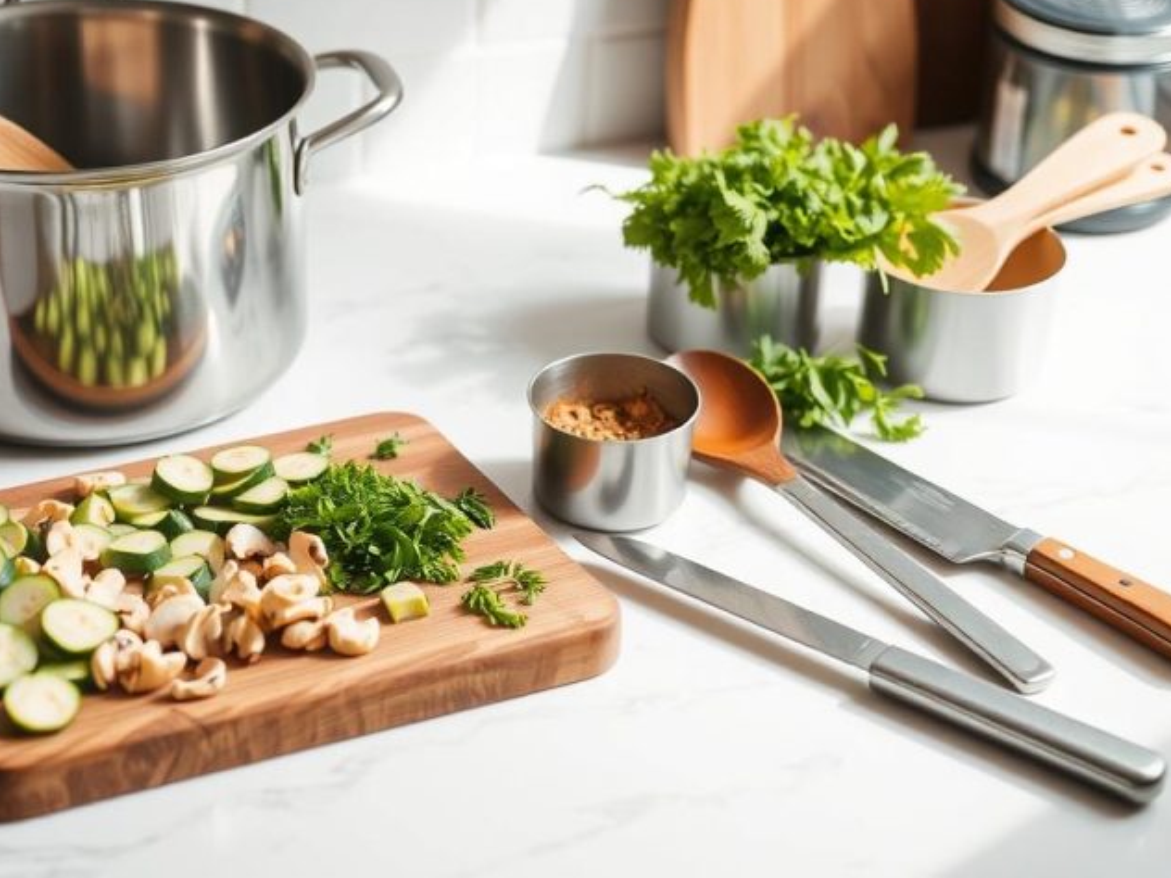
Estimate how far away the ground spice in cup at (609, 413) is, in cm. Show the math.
Edge pixels: (546, 423), (670, 414)
Actual size ≈ 7.7 cm
Size in pixels = √((670 − 546)² + (423 − 414)²) = 124 px
Focal length ≈ 2020 px
Depth = focal length × actual size / size in pixels = 2020 × 7.7 / 124 = 125.4 cm
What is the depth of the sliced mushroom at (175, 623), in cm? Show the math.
Edge pixels: (194, 594), (161, 646)
Actual size ≈ 3.3 cm
Size in pixels = √((194 − 161)² + (646 − 594)²) = 62 px
Depth = focal length × actual size / size in pixels = 2020 × 3.3 / 62 = 107.5 cm
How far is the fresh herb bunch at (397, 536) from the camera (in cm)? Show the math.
Edge pixels: (278, 509), (465, 559)
Actual size ≈ 10.9 cm
Size in pixels = √((465 − 278)² + (559 − 509)²) = 194 px
Depth = focal length × actual size / size in pixels = 2020 × 10.9 / 194 = 113.5 cm
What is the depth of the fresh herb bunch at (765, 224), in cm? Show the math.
Edge pixels: (620, 233), (959, 185)
Actual size ≈ 22.2 cm
Size in pixels = √((959 − 620)² + (233 − 185)²) = 342 px
Depth = focal length × actual size / size in pixels = 2020 × 22.2 / 342 = 131.1 cm
